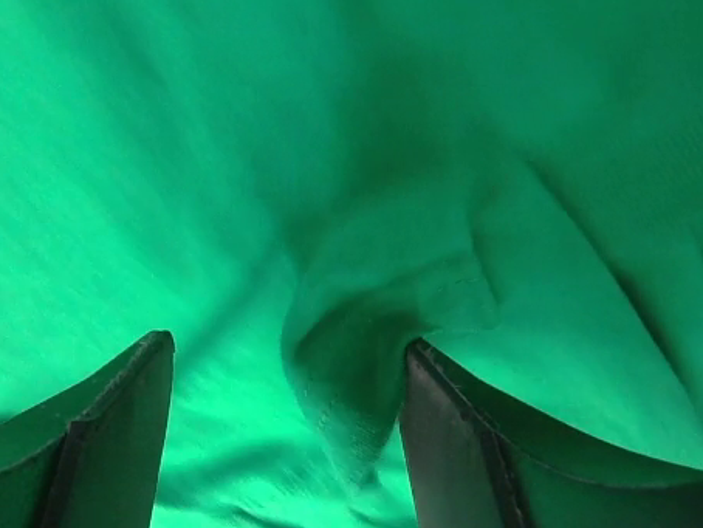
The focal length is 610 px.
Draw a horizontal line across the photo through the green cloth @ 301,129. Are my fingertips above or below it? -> Below
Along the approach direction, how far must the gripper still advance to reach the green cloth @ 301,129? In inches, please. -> About 0.9 inches
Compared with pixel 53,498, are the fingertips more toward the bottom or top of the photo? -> Top
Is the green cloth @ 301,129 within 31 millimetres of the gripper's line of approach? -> No
